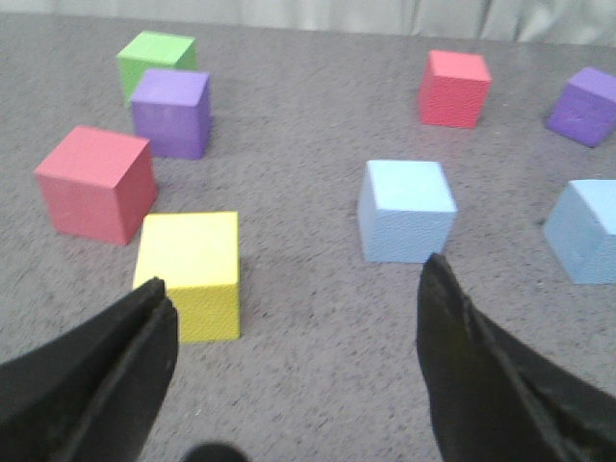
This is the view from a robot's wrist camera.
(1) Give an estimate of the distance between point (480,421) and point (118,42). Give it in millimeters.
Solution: 670 millimeters.
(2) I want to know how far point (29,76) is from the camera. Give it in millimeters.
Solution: 551 millimeters.
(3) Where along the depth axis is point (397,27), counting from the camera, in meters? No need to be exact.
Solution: 0.72 meters.
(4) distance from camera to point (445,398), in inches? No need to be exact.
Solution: 4 inches.
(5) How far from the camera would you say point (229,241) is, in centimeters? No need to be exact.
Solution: 30 centimeters.
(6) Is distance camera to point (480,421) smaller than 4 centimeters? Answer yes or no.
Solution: No.
